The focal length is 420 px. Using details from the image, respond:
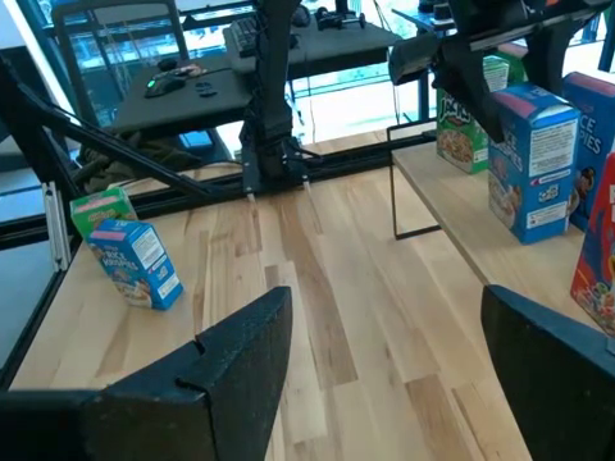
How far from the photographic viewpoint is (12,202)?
10.203 ft

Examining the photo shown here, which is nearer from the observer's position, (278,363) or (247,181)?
(278,363)

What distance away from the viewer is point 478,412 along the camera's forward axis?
0.391 m

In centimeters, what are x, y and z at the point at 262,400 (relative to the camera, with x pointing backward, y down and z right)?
(-8.4, 3.4, -0.9)

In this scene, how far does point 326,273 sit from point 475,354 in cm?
23.6

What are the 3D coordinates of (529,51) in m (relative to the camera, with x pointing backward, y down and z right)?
(-0.337, -0.154, 0.191)

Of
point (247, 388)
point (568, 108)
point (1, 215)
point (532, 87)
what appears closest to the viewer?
point (247, 388)

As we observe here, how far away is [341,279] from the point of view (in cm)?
58.4

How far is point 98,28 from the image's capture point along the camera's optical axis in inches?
64.95

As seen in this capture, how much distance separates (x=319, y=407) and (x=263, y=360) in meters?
0.383

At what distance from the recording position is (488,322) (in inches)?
3.80

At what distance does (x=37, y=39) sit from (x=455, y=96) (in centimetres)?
385.5

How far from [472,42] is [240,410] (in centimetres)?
32.7

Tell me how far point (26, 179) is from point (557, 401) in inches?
158.04

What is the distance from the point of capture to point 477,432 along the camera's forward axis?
37.7 centimetres

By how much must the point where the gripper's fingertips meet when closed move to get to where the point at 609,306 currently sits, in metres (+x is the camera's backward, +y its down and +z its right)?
(-0.152, 0.033, 0.182)

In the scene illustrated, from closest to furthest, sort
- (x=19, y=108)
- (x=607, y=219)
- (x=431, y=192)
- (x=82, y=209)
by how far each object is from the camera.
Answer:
1. (x=607, y=219)
2. (x=431, y=192)
3. (x=82, y=209)
4. (x=19, y=108)

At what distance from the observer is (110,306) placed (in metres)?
0.625

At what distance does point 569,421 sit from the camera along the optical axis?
0.065 meters

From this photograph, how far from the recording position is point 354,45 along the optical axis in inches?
44.50

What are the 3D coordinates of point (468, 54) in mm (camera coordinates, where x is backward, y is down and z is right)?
(-310, -137, 125)

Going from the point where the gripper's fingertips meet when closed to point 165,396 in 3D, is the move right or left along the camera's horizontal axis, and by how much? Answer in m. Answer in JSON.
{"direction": "left", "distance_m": 0.041}

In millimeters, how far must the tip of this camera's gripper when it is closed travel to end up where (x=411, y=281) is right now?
467

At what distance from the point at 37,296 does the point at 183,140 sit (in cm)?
61.4

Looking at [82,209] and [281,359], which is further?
[82,209]

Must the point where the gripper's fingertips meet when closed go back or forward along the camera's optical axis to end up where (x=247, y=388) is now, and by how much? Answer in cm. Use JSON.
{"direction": "back", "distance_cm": 3.1}

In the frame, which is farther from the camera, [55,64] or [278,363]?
[55,64]
